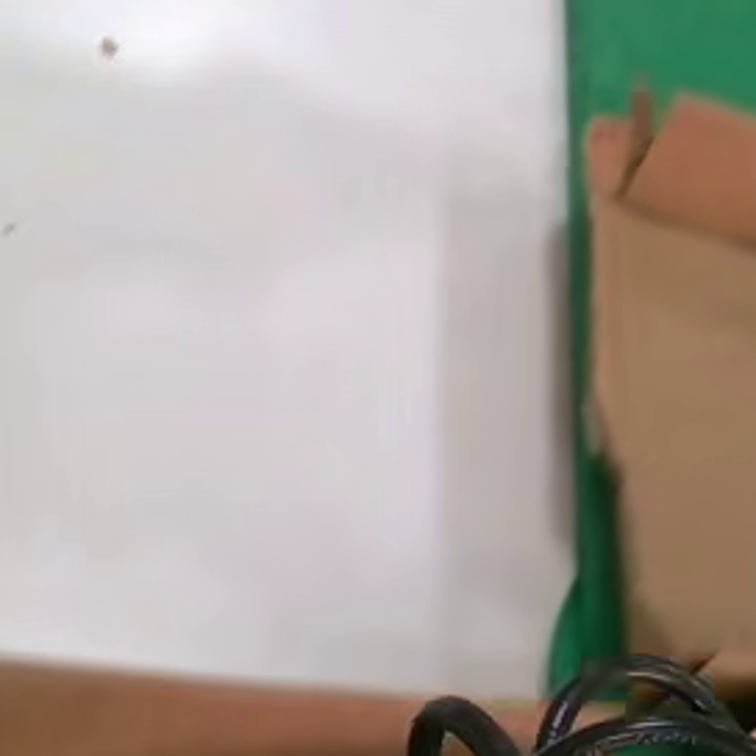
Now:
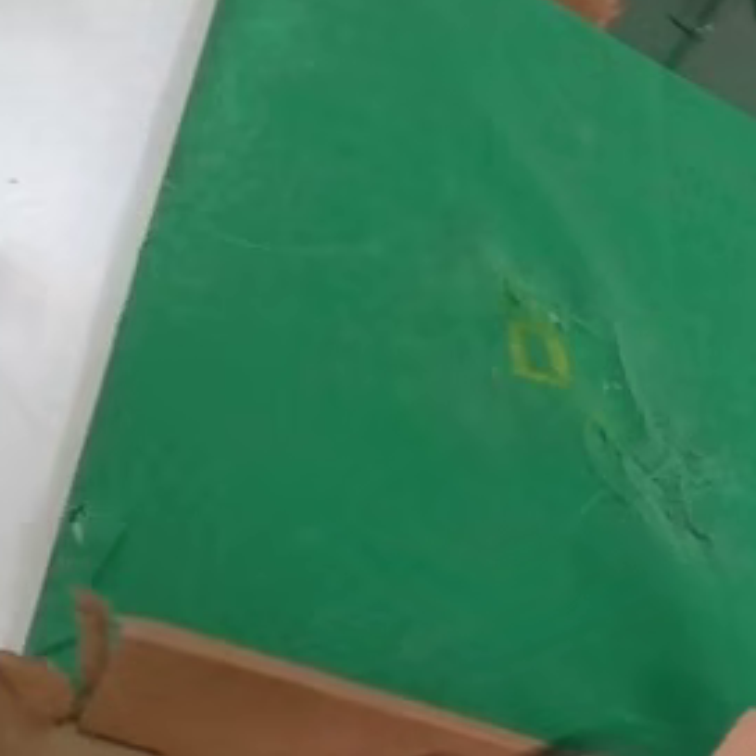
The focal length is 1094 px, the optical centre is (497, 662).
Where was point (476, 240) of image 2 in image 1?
out of view
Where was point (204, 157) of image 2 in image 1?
out of view
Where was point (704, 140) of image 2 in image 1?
out of view
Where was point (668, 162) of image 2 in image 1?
out of view
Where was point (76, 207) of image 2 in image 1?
out of view
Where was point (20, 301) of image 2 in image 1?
out of view
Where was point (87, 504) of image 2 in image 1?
[582, 76]
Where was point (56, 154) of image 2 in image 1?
out of view
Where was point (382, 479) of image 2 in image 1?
out of view
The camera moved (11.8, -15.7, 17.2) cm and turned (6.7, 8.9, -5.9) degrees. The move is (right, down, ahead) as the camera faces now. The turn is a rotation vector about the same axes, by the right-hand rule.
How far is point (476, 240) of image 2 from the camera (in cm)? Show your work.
In image 1: out of view, so can't triangulate
Depth ~ 51.4 cm
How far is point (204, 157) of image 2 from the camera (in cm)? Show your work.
In image 1: out of view, so can't triangulate
Depth ~ 45.3 cm
